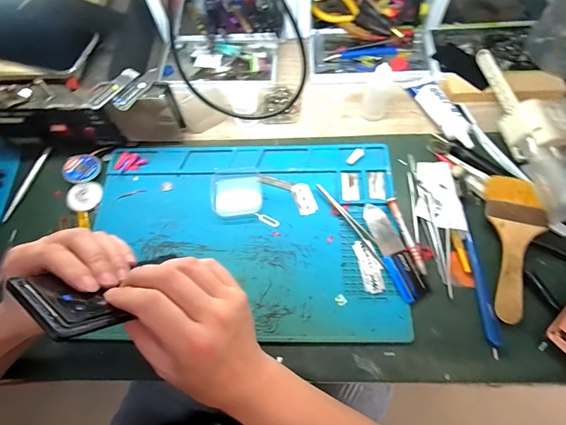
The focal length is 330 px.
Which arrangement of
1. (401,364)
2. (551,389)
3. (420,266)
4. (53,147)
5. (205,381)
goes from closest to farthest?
(205,381) → (401,364) → (420,266) → (53,147) → (551,389)

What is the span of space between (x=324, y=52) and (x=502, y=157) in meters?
0.29

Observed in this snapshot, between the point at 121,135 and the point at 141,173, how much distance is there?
2.29 inches

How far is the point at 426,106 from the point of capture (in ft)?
1.47

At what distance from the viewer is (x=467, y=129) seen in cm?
41.3

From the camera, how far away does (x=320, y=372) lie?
335 millimetres

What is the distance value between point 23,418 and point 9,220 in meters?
1.00

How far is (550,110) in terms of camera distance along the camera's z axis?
15.62 inches

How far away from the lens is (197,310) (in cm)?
22.8

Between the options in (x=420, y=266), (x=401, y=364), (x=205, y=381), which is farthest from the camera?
(x=420, y=266)

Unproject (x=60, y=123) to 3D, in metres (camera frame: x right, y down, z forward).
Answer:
(-0.271, -0.109, 0.398)

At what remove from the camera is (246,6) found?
1.901 feet

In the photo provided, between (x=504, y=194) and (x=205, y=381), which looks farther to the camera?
(x=504, y=194)

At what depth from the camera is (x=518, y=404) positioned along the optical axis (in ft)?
3.10

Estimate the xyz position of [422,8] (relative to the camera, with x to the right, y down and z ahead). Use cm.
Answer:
(21.5, -31.3, 50.2)

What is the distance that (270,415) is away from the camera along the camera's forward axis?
0.26 meters

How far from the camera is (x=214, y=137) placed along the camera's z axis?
0.46 m

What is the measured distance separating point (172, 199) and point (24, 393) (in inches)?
42.11

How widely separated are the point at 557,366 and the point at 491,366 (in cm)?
6.3

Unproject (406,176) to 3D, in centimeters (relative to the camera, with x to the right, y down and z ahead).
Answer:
(15.6, -4.6, 41.3)

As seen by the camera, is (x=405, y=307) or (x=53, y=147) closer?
(x=405, y=307)

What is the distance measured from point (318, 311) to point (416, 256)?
127 millimetres
